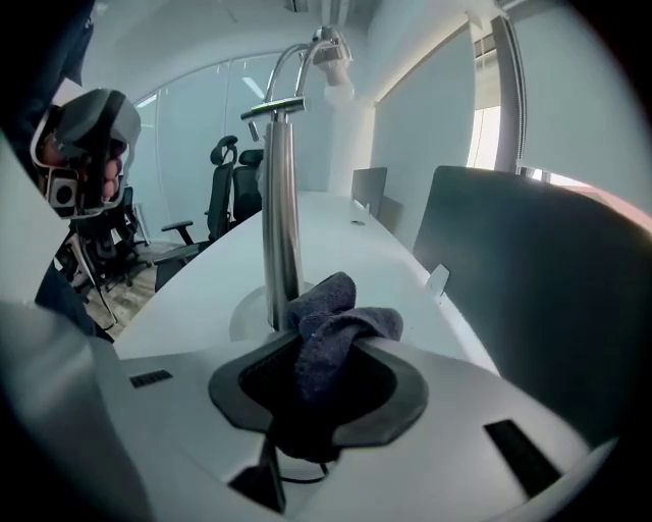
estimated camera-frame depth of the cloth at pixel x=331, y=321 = 9.1cm.
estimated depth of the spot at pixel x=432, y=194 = 30.5cm.
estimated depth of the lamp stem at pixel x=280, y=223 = 12.4cm.
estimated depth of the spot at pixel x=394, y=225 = 84.4cm.
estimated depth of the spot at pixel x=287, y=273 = 13.1cm.
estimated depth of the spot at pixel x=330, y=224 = 62.6cm.
